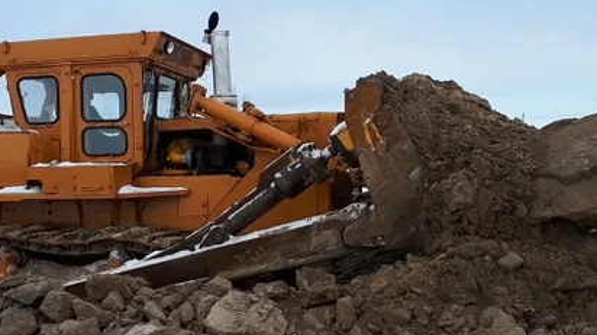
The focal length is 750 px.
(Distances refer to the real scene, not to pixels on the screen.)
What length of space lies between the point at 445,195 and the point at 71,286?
297 centimetres

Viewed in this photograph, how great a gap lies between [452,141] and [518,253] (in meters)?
0.91

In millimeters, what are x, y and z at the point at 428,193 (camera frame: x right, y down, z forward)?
(896, 182, 5246)

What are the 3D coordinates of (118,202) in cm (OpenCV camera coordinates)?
(-185, 36, 762)

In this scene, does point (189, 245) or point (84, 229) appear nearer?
point (189, 245)

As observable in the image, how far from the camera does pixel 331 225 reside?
5.56 meters

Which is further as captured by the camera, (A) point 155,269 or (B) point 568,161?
(A) point 155,269

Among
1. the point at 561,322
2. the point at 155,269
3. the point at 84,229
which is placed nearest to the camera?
the point at 561,322

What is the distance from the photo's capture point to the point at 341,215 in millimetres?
5579

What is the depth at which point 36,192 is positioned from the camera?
7436 mm

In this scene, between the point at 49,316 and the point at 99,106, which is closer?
the point at 49,316

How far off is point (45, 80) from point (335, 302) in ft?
14.2

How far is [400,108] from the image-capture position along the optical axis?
17.7ft

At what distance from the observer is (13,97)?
793cm

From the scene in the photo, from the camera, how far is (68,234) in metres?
7.28

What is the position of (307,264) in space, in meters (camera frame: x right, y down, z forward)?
(0.07, 0.72, 5.57)

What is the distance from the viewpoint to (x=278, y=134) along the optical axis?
24.0 ft

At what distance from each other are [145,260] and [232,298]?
1212mm

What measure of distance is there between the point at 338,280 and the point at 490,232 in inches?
51.2

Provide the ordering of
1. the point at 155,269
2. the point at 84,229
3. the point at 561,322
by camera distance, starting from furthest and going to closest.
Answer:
1. the point at 84,229
2. the point at 155,269
3. the point at 561,322

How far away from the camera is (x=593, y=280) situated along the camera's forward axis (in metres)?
4.82

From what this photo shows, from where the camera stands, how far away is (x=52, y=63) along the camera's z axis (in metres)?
7.76

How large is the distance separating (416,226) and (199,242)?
1.78m
